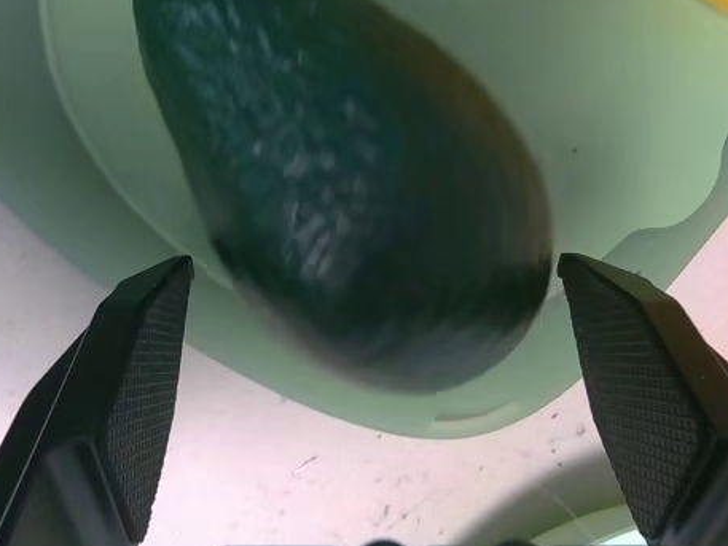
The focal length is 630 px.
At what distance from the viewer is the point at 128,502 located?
0.088m

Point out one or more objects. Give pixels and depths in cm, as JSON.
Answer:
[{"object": "avocado", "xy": [343, 214], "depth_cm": 10.1}]

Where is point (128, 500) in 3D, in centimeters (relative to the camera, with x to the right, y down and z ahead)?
(-3.3, 3.2, 8.8)

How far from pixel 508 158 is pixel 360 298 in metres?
0.042

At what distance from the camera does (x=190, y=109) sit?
105 millimetres

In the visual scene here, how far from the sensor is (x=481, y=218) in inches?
4.36

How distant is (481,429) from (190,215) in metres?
0.105

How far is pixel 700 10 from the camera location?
16.0cm

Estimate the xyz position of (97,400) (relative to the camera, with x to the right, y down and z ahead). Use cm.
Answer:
(-3.6, 1.7, 8.3)

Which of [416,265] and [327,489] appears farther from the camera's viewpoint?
[327,489]

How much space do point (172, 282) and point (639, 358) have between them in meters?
0.078

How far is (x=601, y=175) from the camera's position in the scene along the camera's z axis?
167 millimetres

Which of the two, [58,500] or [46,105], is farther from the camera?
[46,105]

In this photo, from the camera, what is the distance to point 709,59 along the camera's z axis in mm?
165

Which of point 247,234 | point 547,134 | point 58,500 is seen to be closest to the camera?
point 58,500

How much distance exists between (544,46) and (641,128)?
3.7 centimetres

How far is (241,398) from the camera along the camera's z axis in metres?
0.164

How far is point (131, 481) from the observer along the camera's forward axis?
0.293 feet
